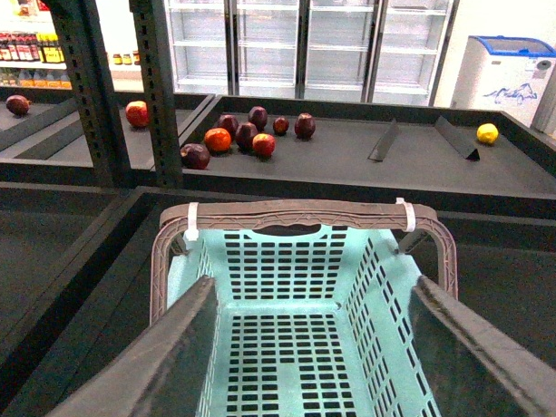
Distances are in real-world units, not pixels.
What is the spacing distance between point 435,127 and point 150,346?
1561 mm

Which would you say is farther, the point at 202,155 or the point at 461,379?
the point at 202,155

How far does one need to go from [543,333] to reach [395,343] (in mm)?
338

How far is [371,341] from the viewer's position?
0.494 m

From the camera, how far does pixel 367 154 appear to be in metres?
1.200

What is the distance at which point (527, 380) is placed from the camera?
6.2 centimetres

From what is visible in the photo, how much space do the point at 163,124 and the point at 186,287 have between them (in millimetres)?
458

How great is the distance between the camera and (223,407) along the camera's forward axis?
0.473 m

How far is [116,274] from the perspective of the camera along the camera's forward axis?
2.179 ft

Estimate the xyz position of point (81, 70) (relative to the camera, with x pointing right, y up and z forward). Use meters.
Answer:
(-0.394, 0.277, 0.720)

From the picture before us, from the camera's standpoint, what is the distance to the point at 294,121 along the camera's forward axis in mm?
1484

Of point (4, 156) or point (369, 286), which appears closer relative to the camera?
point (369, 286)

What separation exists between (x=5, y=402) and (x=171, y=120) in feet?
1.847

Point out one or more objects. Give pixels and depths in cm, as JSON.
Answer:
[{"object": "basket", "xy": [387, 288], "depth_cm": 45.7}]

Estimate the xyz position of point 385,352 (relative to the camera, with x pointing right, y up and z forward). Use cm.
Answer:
(13.4, -17.9, 44.7)

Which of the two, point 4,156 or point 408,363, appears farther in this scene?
point 4,156

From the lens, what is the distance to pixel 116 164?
85.8 centimetres

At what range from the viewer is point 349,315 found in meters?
0.588
